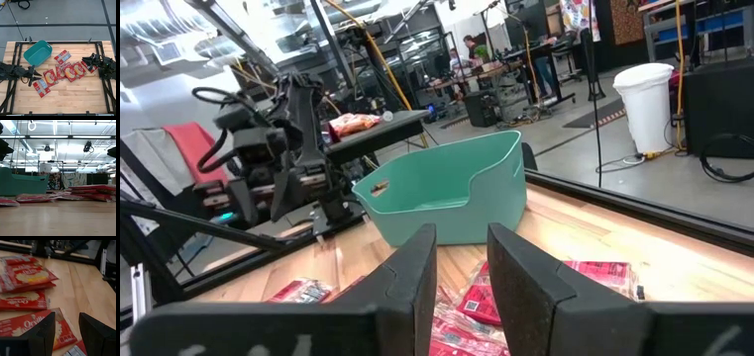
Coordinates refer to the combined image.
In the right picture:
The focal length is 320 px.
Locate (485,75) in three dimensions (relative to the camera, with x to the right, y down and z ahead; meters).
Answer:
(0.634, -1.327, 4.096)

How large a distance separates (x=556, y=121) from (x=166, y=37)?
463.8 cm

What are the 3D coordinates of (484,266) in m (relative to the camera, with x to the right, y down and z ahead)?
(0.063, 0.112, 0.417)

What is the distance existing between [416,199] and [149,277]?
21.27 inches

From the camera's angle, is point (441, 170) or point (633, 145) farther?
point (633, 145)

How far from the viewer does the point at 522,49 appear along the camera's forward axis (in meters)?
3.812

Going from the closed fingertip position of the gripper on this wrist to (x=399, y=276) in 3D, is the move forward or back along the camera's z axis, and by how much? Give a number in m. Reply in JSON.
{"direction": "back", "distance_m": 0.041}

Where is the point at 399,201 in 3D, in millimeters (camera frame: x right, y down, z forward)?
(-75, 45, 655)

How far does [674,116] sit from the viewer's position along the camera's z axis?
2119mm

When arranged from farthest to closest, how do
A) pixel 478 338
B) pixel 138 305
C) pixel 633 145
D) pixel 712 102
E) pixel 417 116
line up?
pixel 633 145, pixel 712 102, pixel 417 116, pixel 138 305, pixel 478 338

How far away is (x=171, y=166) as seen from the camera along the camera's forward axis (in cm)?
369.0

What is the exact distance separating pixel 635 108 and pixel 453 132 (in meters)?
2.621

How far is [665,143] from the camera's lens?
225.7 centimetres

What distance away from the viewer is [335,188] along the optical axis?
2.357ft

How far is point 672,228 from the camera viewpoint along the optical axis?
0.367 meters

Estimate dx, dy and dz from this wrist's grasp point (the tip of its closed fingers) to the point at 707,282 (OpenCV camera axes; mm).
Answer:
(233, 74, 177)

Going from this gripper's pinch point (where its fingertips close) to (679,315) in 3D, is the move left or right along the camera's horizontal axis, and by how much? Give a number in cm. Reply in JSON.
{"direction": "right", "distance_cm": 1.7}

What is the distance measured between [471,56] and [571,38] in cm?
146.2

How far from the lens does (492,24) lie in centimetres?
437.6

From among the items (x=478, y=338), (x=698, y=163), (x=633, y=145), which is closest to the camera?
(x=478, y=338)

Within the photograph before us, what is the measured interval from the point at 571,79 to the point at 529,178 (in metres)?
4.761

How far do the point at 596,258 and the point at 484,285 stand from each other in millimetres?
130

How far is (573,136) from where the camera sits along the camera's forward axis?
3.213 m

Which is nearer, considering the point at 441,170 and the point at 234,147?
the point at 234,147

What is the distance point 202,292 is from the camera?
2.118 feet

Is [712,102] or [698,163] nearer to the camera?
[712,102]

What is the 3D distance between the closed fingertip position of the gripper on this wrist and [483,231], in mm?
386
